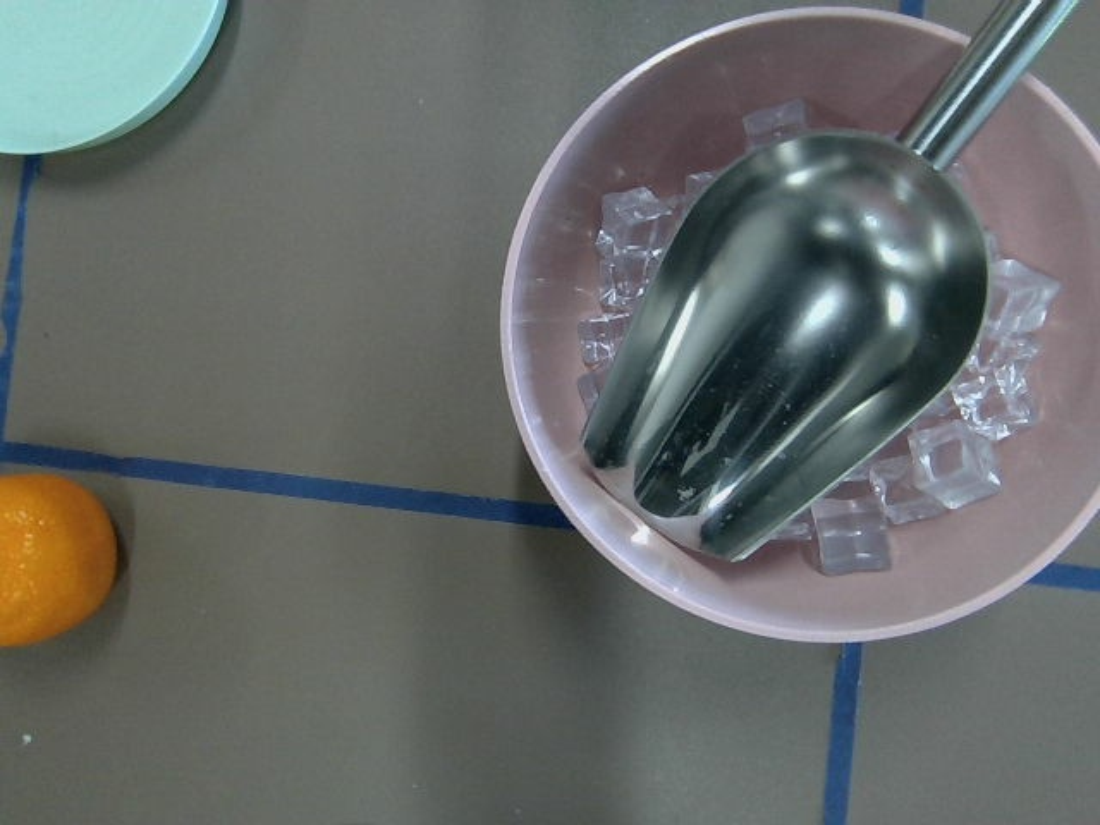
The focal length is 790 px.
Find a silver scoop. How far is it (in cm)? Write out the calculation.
Position in the image: (812, 310)
Edge pixels: (754, 153), (957, 368)
Size in the image = sqrt((957 - 754)**2 + (368 - 153)**2) = 296 px
Actual size ~ 9.1 cm
Depth = focal length * actual size / size in the image = 790 * 9.1 / 296 = 24.3 cm
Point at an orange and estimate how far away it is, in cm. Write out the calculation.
Position in the image: (59, 549)
Edge pixels: (58, 476), (58, 633)
Size in the image = 633 - 476 = 157 px
Actual size ~ 6.7 cm
Depth = focal length * actual size / size in the image = 790 * 6.7 / 157 = 33.7 cm
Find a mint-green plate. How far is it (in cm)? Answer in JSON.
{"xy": [90, 67], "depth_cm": 38.1}
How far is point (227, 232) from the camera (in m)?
0.373
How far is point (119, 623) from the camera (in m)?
0.368
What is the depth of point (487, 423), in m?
0.355
